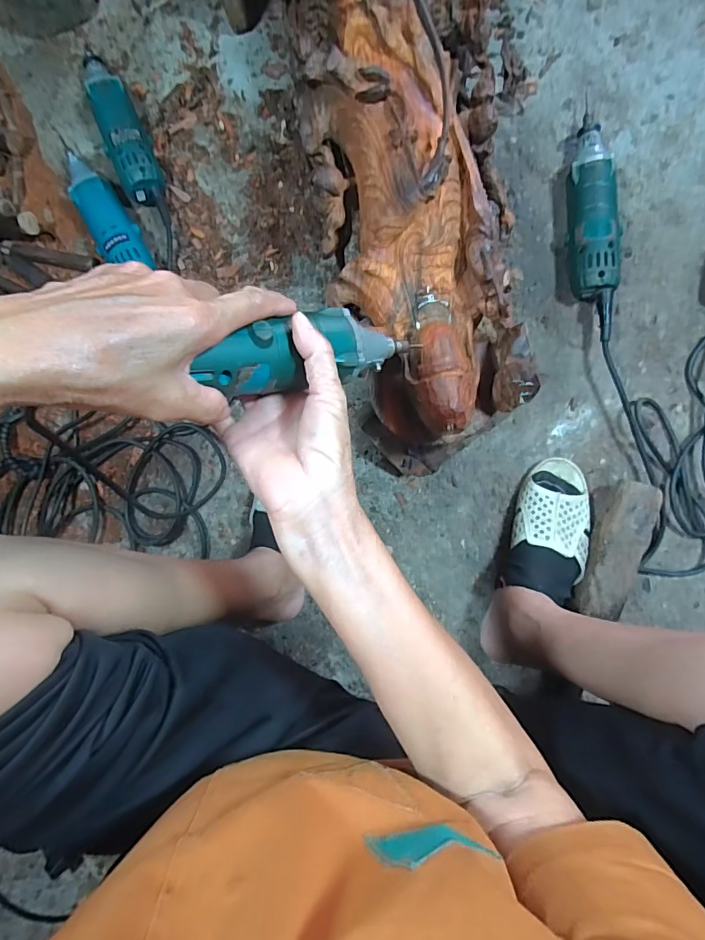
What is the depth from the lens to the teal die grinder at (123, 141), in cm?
61.3
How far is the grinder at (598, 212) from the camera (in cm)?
55.6
